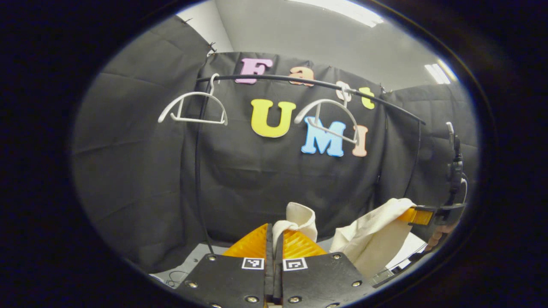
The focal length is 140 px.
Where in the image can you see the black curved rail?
[299, 80]

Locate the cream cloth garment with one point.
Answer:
(372,240)

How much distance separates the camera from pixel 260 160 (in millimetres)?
513

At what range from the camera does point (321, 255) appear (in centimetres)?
6.3

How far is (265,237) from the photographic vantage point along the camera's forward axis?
0.101m

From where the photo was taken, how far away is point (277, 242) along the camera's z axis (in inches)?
3.52

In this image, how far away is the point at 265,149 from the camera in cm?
51.2
